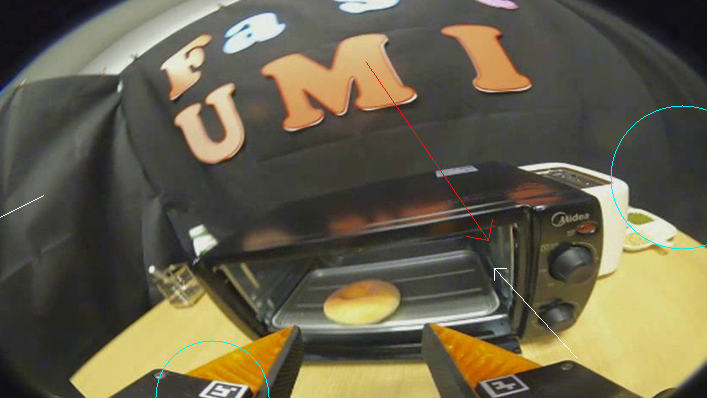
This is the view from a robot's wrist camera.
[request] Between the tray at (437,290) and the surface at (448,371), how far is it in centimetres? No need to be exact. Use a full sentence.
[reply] Going straight from the surface at (448,371) to the tray at (437,290) covers 18 centimeters.
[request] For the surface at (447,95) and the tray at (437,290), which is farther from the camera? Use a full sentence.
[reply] Of the pair the surface at (447,95) and the tray at (437,290), the one farther out is the surface at (447,95).
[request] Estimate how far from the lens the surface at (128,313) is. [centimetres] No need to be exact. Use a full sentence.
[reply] From the viewpoint of this photo, the surface at (128,313) is 65 centimeters away.
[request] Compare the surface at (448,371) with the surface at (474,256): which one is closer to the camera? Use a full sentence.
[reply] Between the surface at (474,256) and the surface at (448,371), the nearer to the camera turns out to be the surface at (448,371).
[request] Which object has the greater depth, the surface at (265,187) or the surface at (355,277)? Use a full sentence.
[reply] In terms of distance to the camera, between the surface at (265,187) and the surface at (355,277) the larger belongs to the surface at (265,187).
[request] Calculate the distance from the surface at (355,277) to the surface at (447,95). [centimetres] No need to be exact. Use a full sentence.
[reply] The estimated distance from the surface at (447,95) to the surface at (355,277) is 52 centimeters.
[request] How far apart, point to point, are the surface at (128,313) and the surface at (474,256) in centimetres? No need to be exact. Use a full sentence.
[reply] The surface at (474,256) lies at a distance from the surface at (128,313) of about 107 centimeters.
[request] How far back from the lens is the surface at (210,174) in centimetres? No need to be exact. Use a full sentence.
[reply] The camera sees the surface at (210,174) at a depth of 82 centimeters.
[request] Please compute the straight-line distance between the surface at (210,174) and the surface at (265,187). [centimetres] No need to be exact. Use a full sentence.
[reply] The distance from the surface at (210,174) to the surface at (265,187) is 22 centimeters.
